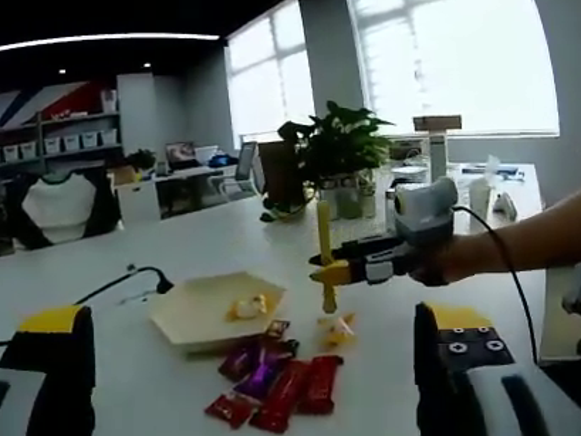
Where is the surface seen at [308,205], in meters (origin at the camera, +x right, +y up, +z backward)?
(0.069, 0.047, -1.114)

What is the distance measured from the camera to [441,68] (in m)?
1.914

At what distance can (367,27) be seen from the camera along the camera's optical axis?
2217 mm

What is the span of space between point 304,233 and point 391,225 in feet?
0.792

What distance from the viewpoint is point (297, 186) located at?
3.606 feet

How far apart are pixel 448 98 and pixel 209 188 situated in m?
2.529

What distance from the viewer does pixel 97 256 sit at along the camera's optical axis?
0.709 metres

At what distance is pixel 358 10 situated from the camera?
86.97 inches

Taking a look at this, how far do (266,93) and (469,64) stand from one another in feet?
8.006

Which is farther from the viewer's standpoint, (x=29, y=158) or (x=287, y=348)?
(x=29, y=158)

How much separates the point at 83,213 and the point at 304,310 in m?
0.938

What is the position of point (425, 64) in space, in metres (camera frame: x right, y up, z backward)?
(1.126, 1.172, -1.991)

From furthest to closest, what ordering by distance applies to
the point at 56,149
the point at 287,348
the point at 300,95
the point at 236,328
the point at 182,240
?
1. the point at 56,149
2. the point at 300,95
3. the point at 182,240
4. the point at 236,328
5. the point at 287,348

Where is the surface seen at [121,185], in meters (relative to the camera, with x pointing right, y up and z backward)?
(-1.546, 0.267, -2.417)

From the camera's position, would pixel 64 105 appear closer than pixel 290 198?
No

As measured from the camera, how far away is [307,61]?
284.5 centimetres

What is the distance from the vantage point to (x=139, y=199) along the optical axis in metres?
2.529

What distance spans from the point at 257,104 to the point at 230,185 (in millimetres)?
1384

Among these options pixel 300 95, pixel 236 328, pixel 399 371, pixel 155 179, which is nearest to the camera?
pixel 399 371

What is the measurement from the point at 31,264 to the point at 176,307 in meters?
0.583

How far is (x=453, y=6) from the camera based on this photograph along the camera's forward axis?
160.7 cm

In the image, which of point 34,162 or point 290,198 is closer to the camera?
point 290,198

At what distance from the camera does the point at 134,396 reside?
10.52 inches
